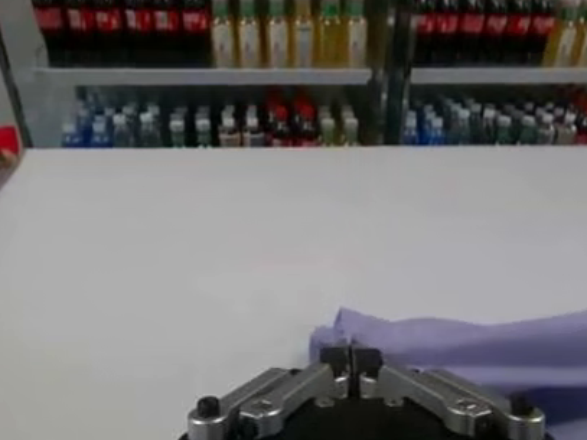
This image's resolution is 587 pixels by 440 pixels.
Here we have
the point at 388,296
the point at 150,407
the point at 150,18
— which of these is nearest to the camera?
the point at 150,407

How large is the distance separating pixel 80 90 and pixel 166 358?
1.464 metres

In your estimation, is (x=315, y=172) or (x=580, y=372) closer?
(x=580, y=372)

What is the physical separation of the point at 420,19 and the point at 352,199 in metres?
1.001

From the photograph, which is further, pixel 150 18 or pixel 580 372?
pixel 150 18

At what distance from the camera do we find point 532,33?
1.340m

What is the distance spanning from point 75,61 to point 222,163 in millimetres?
937

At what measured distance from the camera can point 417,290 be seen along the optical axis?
0.364 meters

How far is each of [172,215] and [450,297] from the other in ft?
0.870

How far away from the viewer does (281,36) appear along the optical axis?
1289 millimetres

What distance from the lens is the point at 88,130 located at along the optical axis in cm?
139.6

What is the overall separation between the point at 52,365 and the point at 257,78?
110.6cm

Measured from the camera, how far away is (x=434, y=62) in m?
1.352

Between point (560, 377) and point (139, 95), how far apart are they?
1.517 metres

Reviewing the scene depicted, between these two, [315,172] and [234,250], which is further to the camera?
[315,172]

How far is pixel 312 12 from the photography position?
130.3cm

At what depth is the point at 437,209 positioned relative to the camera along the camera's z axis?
47.3 centimetres

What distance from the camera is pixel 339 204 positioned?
1.576ft

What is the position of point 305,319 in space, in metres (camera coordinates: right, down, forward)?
(0.009, 0.071, 0.338)

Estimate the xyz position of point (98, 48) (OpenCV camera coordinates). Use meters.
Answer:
(-0.502, -0.443, 1.276)

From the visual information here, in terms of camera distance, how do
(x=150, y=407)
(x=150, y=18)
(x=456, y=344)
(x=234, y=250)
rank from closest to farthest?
(x=150, y=407) → (x=456, y=344) → (x=234, y=250) → (x=150, y=18)

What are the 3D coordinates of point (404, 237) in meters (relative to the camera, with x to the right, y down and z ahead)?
(0.102, 0.016, 0.430)

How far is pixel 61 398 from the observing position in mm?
279
